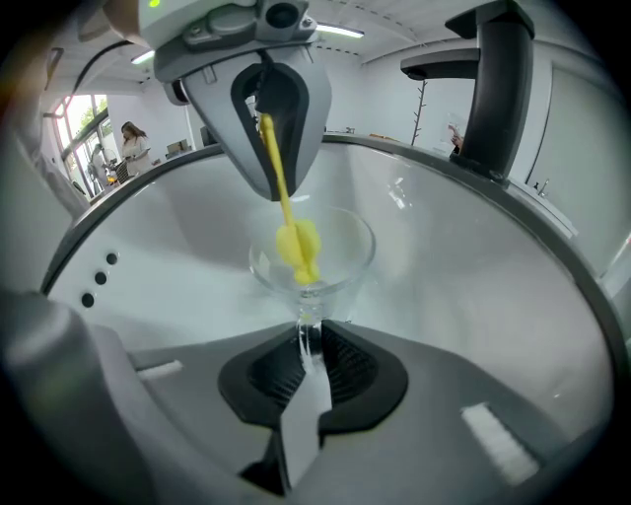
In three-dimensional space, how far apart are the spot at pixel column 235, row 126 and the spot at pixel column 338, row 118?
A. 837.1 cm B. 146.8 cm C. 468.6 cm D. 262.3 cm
C
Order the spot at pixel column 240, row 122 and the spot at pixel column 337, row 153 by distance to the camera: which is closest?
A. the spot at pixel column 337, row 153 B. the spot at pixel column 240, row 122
B
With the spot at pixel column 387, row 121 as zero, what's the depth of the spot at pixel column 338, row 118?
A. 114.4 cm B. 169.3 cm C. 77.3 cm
C
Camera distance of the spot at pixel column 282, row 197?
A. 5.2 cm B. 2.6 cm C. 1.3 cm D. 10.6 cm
D
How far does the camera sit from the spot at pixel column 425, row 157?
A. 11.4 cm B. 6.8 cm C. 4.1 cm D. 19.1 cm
A
